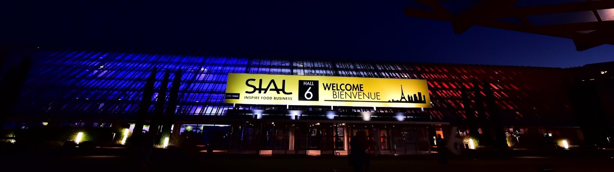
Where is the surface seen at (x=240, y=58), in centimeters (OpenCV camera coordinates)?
(-1115, -466, 3594)

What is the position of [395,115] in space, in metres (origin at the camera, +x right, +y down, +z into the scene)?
(7.25, 2.38, 17.59)

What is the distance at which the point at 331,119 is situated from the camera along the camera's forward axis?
56.4 feet

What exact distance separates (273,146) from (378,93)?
11.0 metres

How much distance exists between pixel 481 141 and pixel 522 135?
8.70 m

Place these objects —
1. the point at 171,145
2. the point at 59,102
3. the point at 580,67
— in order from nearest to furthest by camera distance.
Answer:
the point at 171,145, the point at 59,102, the point at 580,67

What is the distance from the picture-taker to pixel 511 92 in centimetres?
3147

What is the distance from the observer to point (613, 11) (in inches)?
136

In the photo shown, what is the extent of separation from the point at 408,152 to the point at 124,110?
28964 millimetres

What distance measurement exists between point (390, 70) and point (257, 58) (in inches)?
851

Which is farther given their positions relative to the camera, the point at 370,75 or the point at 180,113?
the point at 370,75

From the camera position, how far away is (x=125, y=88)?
2681cm

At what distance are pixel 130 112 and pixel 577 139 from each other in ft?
177

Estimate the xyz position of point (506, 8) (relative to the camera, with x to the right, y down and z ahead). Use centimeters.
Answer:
(328, -127, 351)

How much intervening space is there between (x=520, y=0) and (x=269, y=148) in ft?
66.5

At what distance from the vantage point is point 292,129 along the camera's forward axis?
61.0 ft

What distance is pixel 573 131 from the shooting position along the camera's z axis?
96.5 ft

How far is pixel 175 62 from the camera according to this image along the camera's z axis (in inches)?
1324

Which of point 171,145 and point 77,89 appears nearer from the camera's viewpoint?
point 171,145

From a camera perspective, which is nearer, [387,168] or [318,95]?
[387,168]

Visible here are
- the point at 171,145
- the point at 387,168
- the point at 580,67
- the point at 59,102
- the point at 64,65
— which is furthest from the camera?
the point at 580,67

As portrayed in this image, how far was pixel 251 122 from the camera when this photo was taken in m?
17.4

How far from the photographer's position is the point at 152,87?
17.9 metres
